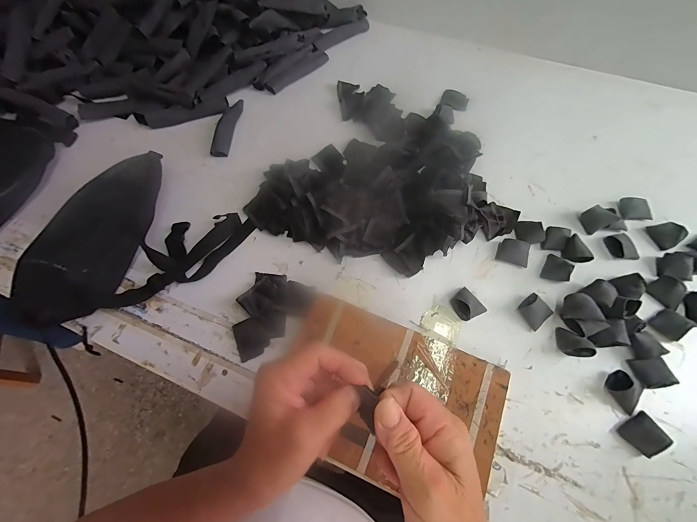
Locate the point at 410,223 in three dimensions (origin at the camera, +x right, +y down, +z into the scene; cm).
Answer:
(9.6, -5.8, 46.3)

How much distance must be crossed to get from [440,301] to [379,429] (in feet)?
0.925

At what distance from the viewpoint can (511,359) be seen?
1.323 feet

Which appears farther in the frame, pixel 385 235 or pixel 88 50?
pixel 88 50

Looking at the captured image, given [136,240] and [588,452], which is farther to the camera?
[136,240]

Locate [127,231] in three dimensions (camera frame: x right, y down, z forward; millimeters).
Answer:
(-341, -46, 464)

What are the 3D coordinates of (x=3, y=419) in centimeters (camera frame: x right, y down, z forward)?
(-129.0, 59.2, 112.3)

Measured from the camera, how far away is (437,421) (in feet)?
0.620

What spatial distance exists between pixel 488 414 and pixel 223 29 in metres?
0.865

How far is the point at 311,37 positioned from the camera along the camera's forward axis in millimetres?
660

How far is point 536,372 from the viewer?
1.305 feet

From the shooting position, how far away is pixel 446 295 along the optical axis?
440 millimetres

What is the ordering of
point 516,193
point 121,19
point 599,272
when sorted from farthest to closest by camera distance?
point 121,19
point 516,193
point 599,272

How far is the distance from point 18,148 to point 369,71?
702 mm

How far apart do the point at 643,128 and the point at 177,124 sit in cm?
91.2

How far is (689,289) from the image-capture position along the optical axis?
1.434 ft

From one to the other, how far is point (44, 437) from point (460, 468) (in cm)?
155.0

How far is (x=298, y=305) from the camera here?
42.7cm

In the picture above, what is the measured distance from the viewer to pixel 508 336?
416 mm

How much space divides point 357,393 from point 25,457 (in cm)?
154.7

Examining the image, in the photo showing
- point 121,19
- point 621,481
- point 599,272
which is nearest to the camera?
point 621,481

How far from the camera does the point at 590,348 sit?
383 millimetres

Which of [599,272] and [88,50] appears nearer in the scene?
[599,272]
